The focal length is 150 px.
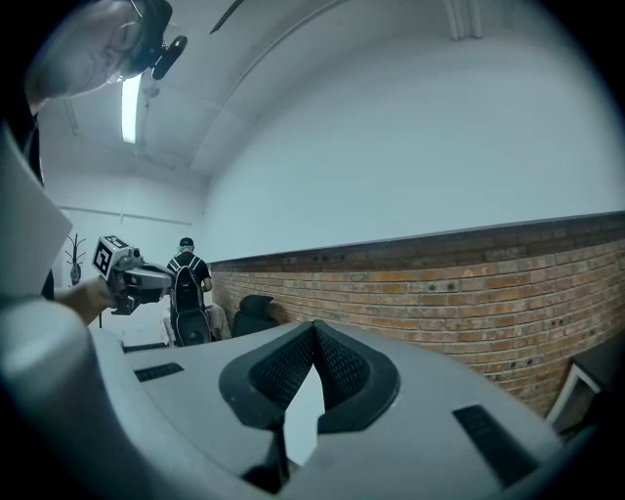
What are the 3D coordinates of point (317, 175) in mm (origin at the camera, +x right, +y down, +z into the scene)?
(30, -436, 809)

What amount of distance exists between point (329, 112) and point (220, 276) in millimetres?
2378

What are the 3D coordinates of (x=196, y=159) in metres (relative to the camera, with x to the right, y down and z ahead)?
(-1.997, -1.558, 1.927)

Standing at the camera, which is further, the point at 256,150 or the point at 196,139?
the point at 196,139

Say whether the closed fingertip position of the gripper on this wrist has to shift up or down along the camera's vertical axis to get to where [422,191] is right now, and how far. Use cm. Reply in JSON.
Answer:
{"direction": "up", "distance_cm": 28.3}

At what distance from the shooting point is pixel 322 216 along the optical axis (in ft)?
2.530

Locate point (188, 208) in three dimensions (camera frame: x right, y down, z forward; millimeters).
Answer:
(-2267, -762, 2198)

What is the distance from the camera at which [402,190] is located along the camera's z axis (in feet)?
1.750

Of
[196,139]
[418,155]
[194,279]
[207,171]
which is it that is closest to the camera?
[418,155]

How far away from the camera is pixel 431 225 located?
1.532 feet

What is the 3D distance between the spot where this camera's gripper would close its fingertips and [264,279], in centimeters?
129.2

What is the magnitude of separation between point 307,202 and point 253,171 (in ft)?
2.854

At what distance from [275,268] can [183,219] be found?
7.587ft

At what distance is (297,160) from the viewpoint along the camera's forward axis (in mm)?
924

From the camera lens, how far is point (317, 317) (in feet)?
3.014

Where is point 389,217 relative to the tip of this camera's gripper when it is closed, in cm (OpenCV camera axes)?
(32.3, -18.9, 46.0)

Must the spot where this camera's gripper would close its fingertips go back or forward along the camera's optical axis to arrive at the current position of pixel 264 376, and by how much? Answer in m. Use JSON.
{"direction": "back", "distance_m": 0.055}

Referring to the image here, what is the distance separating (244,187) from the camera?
1382 millimetres

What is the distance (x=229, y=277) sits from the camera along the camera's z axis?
1809 millimetres

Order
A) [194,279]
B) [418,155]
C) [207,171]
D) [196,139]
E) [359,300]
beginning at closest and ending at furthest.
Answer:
[418,155] < [359,300] < [194,279] < [196,139] < [207,171]

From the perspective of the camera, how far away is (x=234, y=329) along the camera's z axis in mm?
1077

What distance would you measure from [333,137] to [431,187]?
2.035 ft

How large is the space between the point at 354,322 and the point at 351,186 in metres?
0.729

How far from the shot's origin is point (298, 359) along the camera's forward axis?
0.237 ft

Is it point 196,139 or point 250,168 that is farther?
point 196,139

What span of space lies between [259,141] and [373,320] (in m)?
1.871

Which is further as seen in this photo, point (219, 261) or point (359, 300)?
point (219, 261)
